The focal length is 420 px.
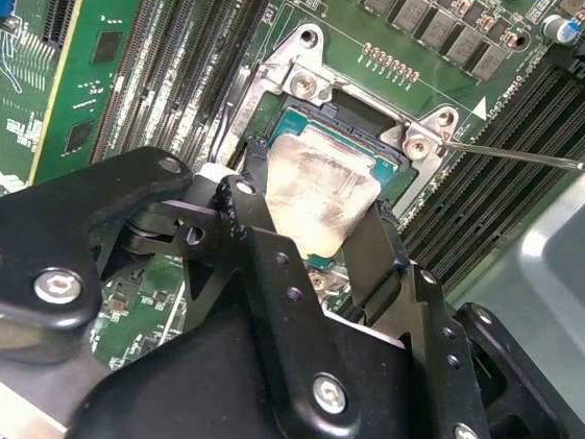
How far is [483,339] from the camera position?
0.106 m

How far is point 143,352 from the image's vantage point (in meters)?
0.206

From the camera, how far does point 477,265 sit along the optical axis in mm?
182

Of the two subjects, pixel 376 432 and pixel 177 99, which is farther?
pixel 177 99

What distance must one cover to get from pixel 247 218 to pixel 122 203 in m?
0.029

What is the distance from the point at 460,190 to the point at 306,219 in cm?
6.2

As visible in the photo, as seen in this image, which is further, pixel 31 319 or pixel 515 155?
pixel 515 155

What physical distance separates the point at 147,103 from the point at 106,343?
0.416 ft

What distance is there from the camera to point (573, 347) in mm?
141

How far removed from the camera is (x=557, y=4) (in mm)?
127

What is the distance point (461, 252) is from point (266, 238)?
0.384 feet

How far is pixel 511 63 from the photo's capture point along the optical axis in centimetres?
13.7

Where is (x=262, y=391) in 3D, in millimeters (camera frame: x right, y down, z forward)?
(-5, 27, 64)

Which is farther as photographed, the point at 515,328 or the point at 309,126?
the point at 515,328

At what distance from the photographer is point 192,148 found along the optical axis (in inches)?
5.80

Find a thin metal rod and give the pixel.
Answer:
(539, 157)

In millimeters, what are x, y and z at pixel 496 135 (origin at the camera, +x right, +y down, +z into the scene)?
(74, -31, 150)

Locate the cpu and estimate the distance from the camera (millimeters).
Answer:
[315,209], 149 millimeters

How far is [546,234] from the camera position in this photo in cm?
16.9
